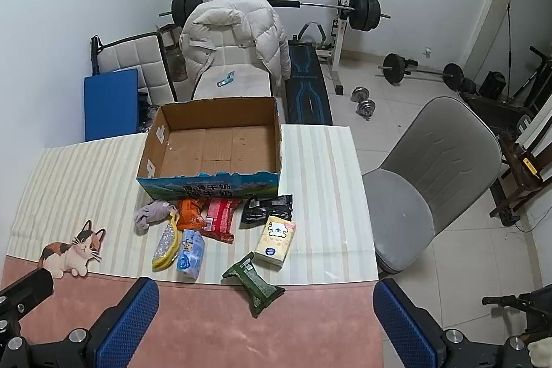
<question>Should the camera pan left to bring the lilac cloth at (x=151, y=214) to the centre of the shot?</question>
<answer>yes</answer>
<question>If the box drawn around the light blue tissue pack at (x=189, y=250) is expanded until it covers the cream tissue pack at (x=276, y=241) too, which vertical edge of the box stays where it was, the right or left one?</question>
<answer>left</answer>
